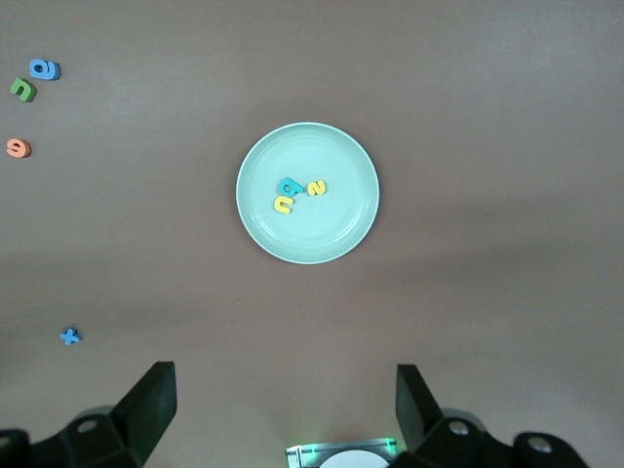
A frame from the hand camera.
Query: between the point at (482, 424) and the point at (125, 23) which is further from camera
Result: the point at (482, 424)
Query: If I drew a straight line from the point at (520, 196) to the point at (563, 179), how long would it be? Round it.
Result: 6cm
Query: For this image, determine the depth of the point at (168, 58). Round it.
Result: 50cm
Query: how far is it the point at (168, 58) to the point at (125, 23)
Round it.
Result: 7cm
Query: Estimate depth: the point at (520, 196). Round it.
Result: 55cm
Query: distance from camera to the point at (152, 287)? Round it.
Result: 59cm
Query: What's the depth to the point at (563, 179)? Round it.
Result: 54cm
